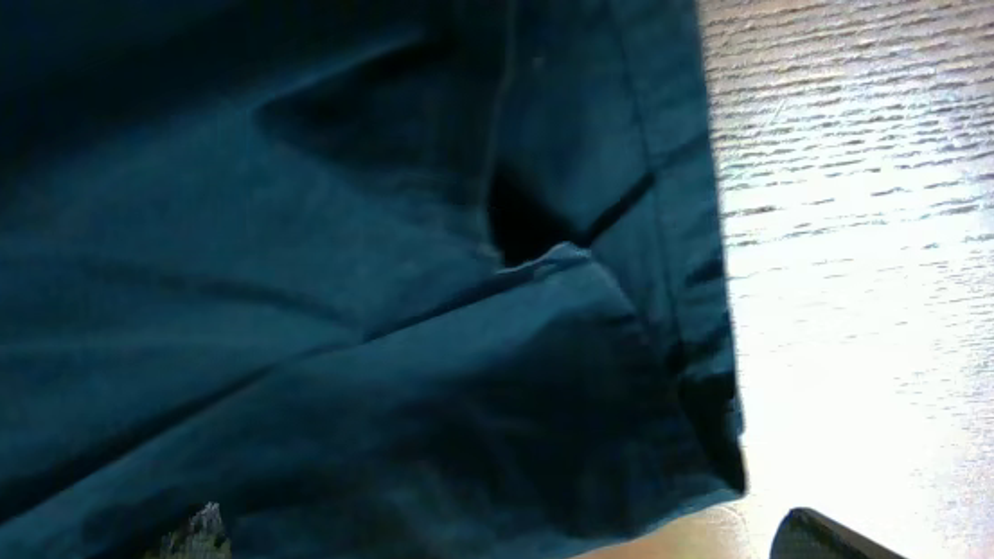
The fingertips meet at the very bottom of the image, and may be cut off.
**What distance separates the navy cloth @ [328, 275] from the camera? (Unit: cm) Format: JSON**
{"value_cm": 15.8}

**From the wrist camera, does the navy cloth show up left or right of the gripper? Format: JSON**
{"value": "left"}

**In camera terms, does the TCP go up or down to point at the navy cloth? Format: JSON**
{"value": "up"}

